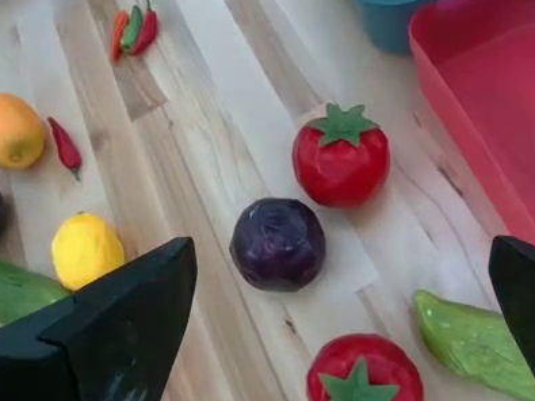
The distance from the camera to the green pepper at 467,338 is 24.7 centimeters.
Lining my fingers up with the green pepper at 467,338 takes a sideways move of 8.1 centimeters right.
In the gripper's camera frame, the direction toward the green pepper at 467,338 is down.
